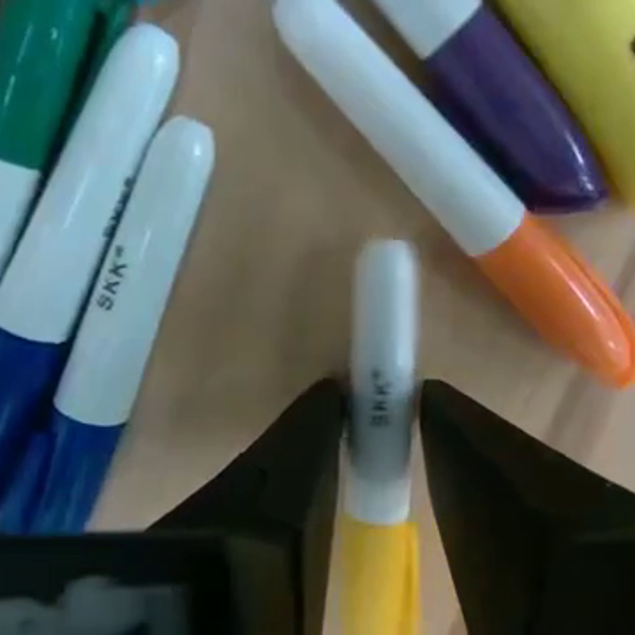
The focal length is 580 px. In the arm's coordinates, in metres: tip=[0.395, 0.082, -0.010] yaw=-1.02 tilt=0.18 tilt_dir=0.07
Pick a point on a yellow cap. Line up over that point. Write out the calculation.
Yellow cap: pixel (376, 574)
Going straight down, the gripper lands at: (391, 415)
Gap right in the picture ≈ -0.003 m
Gap up in the picture ≈ -0.030 m
Picture right, in the arm's axes = (cos(yaw), sin(yaw)) = (cos(-1.02), sin(-1.02)) = (0.523, -0.852)
Picture up, in the arm's axes = (-sin(yaw), cos(yaw)) = (0.852, 0.523)
Move = gap right * picture right + gap up * picture up = -0.003 * (0.523, -0.852) + (-0.030) * (0.852, 0.523) = (-0.027, -0.013) m
New position = tip + move = (0.395, 0.082) + (-0.027, -0.013) = (0.368, 0.069) m
Distance to move = sqrt((-0.027)^2 + (-0.013)^2) = 0.030 m
Already lined up (within 0.02 m)? 0.030 >= 0.02, so no
